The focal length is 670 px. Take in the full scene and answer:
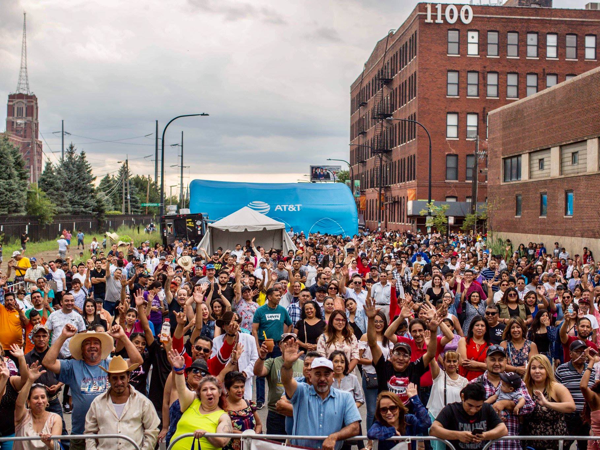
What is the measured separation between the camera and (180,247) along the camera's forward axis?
82.0 ft

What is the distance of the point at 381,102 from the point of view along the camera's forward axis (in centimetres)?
6819

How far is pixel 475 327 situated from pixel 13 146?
49.9 meters

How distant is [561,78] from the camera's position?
54220mm

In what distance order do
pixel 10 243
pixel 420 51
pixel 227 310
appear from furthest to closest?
pixel 420 51
pixel 10 243
pixel 227 310

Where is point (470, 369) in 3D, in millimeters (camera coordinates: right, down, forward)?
(1948, 1647, 7641)

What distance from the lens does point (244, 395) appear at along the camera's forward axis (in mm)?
7445

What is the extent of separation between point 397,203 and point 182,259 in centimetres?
4543

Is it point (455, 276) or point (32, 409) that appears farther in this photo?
point (455, 276)

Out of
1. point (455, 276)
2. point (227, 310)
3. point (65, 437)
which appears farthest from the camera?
point (455, 276)

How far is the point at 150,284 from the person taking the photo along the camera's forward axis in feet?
41.9

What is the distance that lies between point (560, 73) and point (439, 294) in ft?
154

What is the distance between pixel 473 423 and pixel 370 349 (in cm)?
185

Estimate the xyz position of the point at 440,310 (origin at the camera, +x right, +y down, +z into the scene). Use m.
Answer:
(1.57, 0.96, 7.51)

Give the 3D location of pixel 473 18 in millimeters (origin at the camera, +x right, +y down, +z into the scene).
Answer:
(13962, -16564, 53934)

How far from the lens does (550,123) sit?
109 feet

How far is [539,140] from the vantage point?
34.3m

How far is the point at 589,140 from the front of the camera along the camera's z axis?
95.9 ft

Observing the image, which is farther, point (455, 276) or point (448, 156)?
point (448, 156)

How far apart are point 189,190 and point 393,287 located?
81.6ft

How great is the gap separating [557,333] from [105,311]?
6.81 m

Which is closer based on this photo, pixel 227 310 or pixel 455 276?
pixel 227 310

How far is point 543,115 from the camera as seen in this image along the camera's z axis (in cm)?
3402
